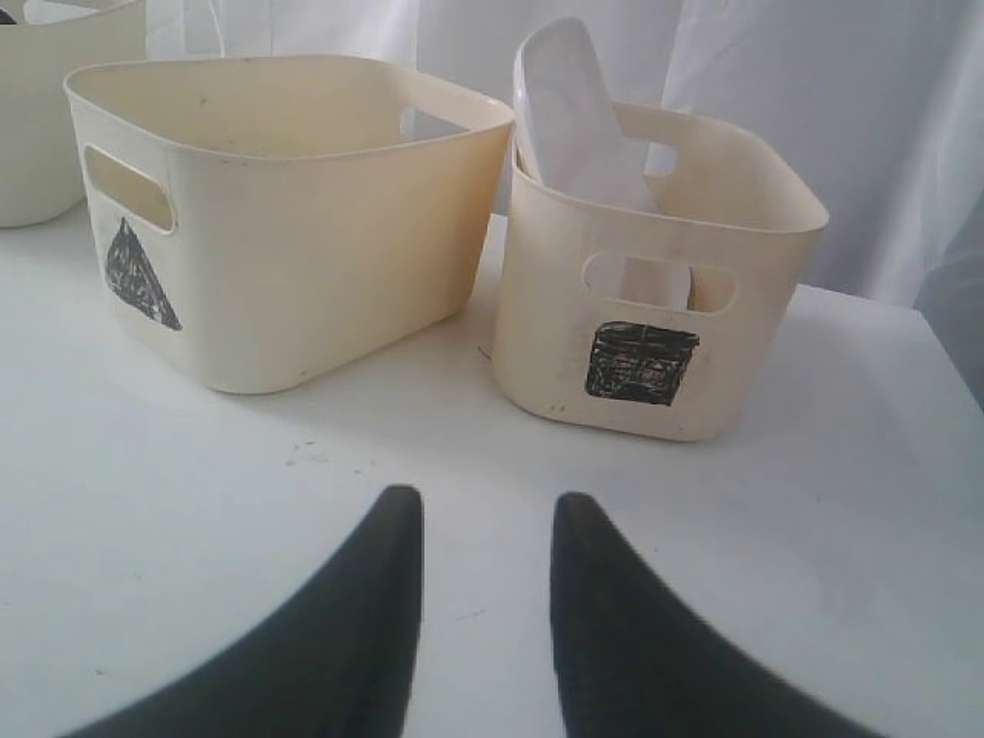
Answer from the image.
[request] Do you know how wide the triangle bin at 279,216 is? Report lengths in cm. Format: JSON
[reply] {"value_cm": 23.9}
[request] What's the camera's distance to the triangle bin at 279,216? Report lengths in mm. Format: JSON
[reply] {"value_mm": 374}
